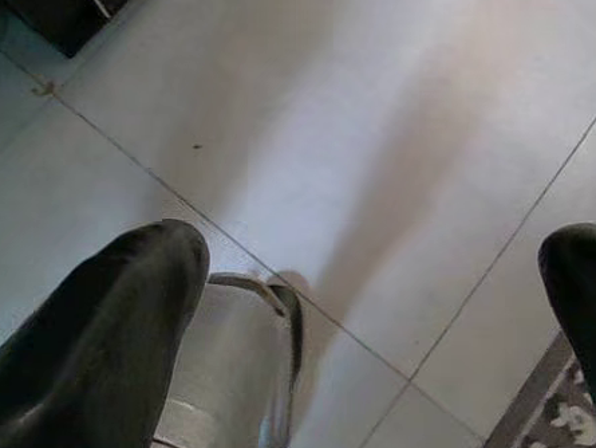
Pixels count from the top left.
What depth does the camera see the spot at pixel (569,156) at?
0.689 m
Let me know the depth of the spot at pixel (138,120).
0.708 m
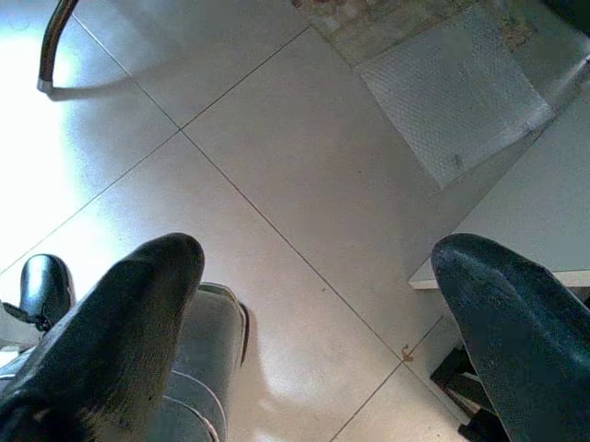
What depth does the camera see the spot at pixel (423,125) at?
0.725 m
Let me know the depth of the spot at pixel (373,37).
0.749 m
